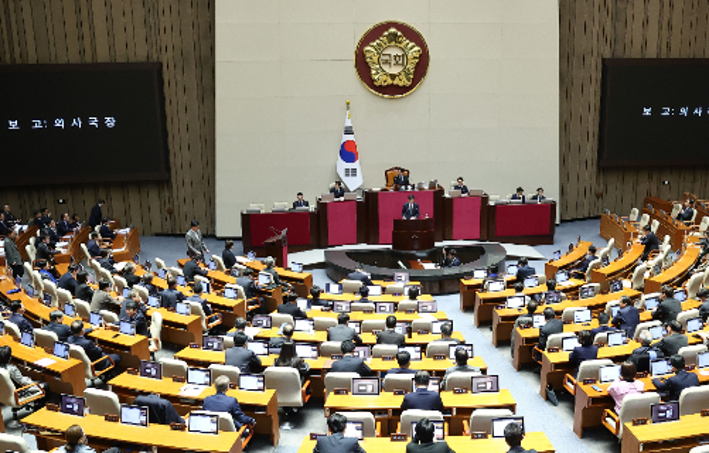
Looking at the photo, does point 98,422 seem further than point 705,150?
No

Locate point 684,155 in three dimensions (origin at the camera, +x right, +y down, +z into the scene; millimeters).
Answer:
(10296, -2232, 22002)

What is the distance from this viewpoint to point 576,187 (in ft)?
72.8

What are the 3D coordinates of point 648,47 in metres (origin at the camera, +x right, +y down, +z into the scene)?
(8.93, -5.42, 21.57)

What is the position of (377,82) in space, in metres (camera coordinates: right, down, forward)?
(0.65, -4.05, 20.43)

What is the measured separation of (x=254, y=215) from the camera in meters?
18.7

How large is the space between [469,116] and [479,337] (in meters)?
9.89

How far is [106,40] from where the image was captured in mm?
19999

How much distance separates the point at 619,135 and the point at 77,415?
18.3 metres

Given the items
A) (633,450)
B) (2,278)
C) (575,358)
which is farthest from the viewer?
(2,278)

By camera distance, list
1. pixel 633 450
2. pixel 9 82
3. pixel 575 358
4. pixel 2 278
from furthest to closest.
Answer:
1. pixel 9 82
2. pixel 2 278
3. pixel 575 358
4. pixel 633 450

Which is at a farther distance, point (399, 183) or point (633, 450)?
point (399, 183)

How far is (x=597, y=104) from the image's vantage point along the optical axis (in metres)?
21.6

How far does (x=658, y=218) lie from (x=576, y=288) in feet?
24.0

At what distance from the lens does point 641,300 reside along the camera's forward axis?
12.1 meters

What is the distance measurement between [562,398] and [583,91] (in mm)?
14040

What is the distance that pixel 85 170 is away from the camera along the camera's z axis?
20.2 m

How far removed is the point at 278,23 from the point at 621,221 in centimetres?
1081

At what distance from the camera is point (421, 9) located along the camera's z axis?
2009 cm

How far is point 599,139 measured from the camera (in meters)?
21.8

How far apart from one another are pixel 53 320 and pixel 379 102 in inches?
483

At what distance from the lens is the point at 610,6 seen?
21233 mm

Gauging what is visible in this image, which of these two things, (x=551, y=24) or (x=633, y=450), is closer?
(x=633, y=450)
